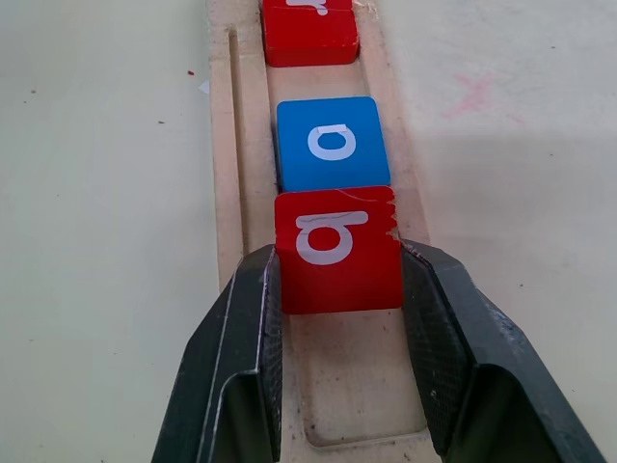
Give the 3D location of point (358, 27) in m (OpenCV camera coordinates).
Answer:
(0.019, -0.072, 0.133)

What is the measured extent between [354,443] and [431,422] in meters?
0.03

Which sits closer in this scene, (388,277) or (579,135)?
(388,277)

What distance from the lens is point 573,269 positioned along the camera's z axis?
10.7cm

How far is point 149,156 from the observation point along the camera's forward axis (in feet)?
0.39

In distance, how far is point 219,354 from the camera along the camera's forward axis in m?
0.06

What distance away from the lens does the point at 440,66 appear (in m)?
0.13

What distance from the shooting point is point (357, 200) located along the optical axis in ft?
0.32

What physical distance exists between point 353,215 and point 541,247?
0.06 m

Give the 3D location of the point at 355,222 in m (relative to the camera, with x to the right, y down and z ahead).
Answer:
(0.013, -0.002, 0.097)

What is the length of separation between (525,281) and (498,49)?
83 mm

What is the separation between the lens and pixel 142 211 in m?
0.11

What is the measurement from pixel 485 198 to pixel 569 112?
46 mm

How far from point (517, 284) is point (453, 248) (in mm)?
20

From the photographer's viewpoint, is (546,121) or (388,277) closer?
(388,277)

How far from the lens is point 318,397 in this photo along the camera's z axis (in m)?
0.09

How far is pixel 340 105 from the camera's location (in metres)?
0.12

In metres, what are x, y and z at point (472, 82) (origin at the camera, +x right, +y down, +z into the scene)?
(0.058, -0.051, 0.129)

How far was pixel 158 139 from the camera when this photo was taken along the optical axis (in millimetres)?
122

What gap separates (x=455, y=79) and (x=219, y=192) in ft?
0.29
